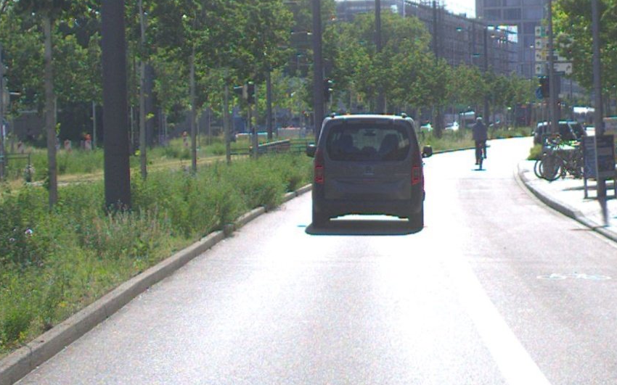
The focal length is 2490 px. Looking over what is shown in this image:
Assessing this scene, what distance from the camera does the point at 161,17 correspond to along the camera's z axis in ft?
124

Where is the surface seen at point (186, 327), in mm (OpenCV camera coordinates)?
(-933, 1025, 19047)

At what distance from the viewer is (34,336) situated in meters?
16.9

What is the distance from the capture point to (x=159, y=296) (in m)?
22.4

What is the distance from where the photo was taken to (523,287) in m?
24.2

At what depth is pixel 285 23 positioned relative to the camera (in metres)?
57.3

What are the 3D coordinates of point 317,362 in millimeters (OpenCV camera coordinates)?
(59, 1108, 16390)

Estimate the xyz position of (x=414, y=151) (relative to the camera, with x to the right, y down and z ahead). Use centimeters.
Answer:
(166, -64, 3865)

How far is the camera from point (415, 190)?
127ft

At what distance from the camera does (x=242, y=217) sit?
35.8m

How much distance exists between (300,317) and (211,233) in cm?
1259

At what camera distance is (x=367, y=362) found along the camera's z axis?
16.4 m

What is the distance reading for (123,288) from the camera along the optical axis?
2188 cm
